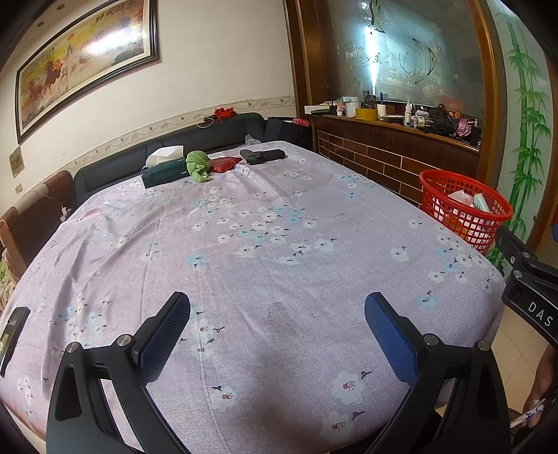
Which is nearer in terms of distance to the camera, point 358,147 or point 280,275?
point 280,275

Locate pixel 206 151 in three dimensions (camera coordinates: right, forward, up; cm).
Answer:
(-54.6, 150.4, 62.2)

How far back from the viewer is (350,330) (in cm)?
15.7

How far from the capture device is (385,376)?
0.11 meters

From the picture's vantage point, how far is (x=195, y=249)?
0.908ft

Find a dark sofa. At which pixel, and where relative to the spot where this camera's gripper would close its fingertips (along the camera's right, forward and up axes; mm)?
(140, 157), offset (-1084, 1228, 621)

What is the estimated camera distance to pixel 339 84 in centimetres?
113.0

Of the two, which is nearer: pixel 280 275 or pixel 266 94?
pixel 280 275

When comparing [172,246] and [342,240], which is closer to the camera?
[342,240]

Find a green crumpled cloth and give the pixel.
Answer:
(198, 166)

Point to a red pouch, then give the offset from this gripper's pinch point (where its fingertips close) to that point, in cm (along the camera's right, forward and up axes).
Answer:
(225, 163), offset (-15.0, 44.8, 23.1)

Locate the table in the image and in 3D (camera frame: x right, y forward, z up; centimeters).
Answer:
(265,251), at (-1.5, 26.1, -2.4)

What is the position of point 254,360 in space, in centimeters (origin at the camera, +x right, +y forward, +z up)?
(-1.8, 14.3, -9.9)

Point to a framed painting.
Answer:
[84,56]

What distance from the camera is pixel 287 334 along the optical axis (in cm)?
16.3

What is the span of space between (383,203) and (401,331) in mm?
302

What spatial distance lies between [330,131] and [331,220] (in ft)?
3.41

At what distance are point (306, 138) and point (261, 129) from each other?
0.36 metres

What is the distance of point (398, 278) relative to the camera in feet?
0.64

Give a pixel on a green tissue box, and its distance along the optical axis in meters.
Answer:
[164, 171], 0.542 meters

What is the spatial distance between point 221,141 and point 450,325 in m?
1.69

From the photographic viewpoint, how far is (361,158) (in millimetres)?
919

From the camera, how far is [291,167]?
539 millimetres
